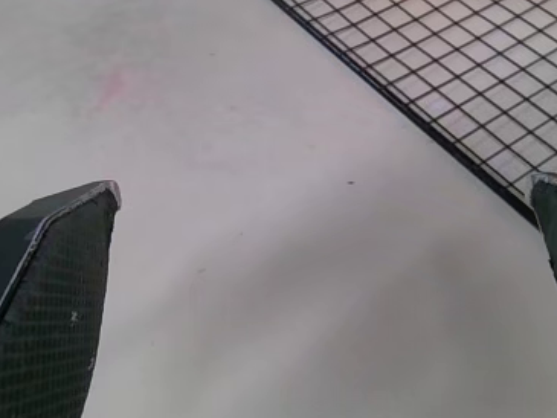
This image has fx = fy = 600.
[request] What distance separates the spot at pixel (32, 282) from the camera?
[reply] That's 6.9 centimeters.
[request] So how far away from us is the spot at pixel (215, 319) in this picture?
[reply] Depth: 18.2 centimeters.
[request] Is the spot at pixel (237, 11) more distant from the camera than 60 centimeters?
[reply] No.
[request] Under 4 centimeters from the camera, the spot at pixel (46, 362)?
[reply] No.
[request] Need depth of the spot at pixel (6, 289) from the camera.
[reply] About 6.5 centimeters.
